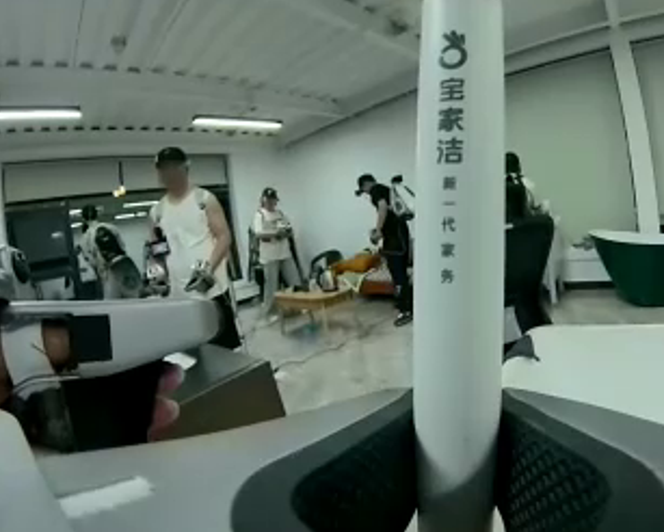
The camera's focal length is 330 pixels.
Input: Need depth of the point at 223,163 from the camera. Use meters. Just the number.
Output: 5.55
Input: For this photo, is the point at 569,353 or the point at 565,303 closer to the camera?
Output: point at 569,353
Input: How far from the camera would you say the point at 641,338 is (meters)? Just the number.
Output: 0.75
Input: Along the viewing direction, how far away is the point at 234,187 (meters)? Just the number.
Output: 5.45
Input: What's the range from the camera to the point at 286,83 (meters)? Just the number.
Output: 3.73
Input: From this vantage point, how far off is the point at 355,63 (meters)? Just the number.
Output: 3.34
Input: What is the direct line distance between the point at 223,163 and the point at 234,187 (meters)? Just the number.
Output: 0.50
